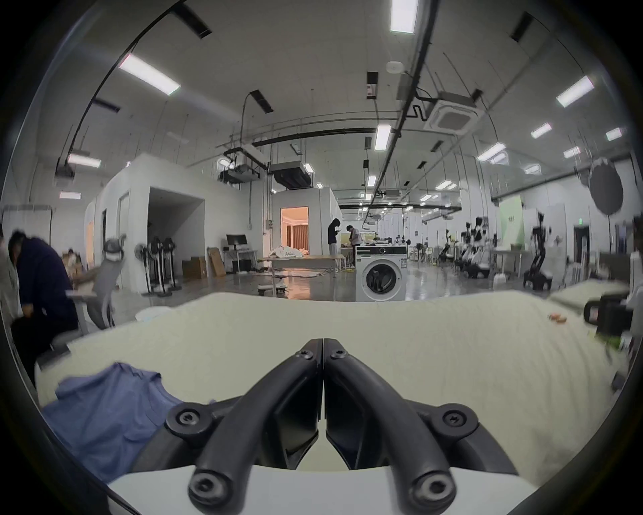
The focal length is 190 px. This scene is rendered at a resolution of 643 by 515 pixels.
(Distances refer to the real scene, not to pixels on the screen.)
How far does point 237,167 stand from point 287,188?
2.21 meters

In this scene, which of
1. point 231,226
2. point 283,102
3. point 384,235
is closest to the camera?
point 283,102

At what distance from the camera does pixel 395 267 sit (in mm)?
2034

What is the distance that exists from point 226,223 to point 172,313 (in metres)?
5.89

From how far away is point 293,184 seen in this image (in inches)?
258.98

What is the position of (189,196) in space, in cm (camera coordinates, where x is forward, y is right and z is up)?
(426.2, -369.3, 169.9)

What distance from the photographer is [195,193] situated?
439.9cm

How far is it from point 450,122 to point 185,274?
7.75 m

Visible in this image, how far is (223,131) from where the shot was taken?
544.3cm

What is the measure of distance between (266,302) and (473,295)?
45.98 inches

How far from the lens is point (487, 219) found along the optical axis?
5160 millimetres

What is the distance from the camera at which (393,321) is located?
67.8 cm

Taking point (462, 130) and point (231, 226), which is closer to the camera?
point (462, 130)

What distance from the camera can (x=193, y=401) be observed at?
24.0cm

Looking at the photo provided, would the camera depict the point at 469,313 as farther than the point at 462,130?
No

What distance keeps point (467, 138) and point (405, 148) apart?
286.2 centimetres

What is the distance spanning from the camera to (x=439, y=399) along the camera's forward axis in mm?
255

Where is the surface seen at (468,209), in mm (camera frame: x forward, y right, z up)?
(5541, 5443, 1787)

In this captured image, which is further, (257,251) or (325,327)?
(257,251)

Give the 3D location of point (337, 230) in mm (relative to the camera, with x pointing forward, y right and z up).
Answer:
(5820, 474, 836)

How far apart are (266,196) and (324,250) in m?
3.03

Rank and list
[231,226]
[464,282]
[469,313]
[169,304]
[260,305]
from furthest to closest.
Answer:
[231,226] → [464,282] → [169,304] → [260,305] → [469,313]

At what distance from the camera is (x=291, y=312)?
32.53 inches
